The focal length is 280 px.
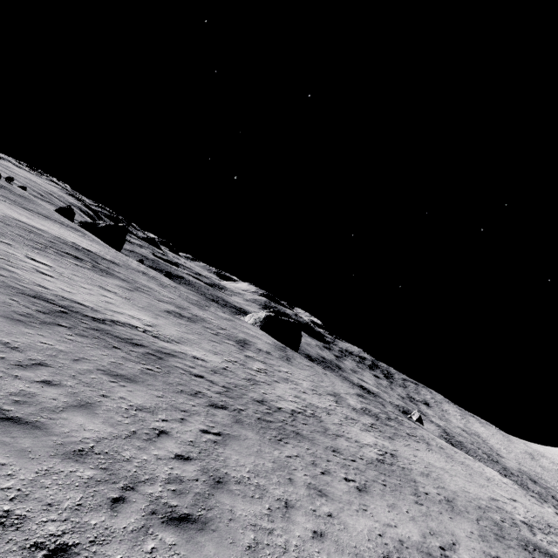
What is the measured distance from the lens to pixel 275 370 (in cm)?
2678

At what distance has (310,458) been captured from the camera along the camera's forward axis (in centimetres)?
1177

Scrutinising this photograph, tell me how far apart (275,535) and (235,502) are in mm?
1171

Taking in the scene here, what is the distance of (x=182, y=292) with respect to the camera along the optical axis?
46.1 m

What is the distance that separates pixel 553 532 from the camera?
19703mm

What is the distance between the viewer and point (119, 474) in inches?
232

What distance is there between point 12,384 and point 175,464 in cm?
444

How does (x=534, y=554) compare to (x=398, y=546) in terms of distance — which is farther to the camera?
(x=534, y=554)

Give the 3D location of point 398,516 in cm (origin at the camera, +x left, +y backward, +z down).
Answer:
(-467, -1086, 925)

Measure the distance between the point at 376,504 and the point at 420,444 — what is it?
2033cm

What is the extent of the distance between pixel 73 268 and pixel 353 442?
977 inches

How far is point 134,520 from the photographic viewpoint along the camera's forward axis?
16.8ft

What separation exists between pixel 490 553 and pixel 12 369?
62.9 feet

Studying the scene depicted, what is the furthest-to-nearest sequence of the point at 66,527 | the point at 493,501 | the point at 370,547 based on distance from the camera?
the point at 493,501 → the point at 370,547 → the point at 66,527

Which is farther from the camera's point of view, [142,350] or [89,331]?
[142,350]

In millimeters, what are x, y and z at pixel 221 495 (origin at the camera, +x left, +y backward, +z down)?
(1414, -6906, 5363)

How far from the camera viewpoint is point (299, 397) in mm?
21266

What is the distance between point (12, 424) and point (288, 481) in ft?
24.9

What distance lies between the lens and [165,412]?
920cm

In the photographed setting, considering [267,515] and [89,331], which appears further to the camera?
[89,331]

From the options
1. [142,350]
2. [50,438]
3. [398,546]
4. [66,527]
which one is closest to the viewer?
[66,527]

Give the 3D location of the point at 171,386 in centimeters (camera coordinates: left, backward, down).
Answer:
(438, -1135, 438)

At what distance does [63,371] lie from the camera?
331 inches
